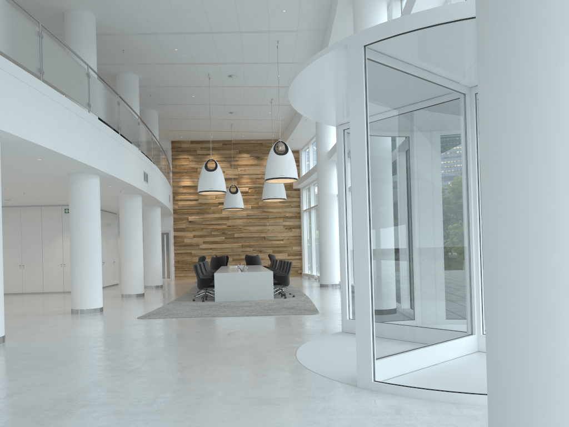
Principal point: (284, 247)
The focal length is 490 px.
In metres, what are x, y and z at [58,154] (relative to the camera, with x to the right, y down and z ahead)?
(-4.08, -1.67, 8.89)

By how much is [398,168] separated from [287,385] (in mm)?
2206

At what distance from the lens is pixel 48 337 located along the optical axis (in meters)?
7.71

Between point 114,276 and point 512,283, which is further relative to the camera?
point 114,276

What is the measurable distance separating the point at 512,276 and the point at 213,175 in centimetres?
1317

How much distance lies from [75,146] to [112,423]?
7073 millimetres

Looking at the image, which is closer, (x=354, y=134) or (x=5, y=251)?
(x=354, y=134)

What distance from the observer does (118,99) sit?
39.7 ft

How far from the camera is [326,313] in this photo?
968 centimetres

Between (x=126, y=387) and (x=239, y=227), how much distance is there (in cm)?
1928

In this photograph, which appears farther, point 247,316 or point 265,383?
point 247,316

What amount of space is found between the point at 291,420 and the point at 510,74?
268cm

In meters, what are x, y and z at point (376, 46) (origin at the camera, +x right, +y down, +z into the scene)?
(0.80, -1.75, 4.30)

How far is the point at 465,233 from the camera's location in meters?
3.92

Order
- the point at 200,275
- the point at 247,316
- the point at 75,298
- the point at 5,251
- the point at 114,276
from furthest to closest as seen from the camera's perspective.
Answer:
1. the point at 114,276
2. the point at 5,251
3. the point at 200,275
4. the point at 75,298
5. the point at 247,316

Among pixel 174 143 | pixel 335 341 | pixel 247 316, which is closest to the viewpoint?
pixel 335 341

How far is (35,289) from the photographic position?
1722cm

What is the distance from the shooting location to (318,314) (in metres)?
9.54

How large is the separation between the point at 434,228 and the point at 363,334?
113 cm

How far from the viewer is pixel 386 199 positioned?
4.25m

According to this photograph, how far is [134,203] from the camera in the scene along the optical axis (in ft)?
48.3

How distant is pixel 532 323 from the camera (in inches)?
82.8

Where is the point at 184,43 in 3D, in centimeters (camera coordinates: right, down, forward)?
(-258, -529, 1274)
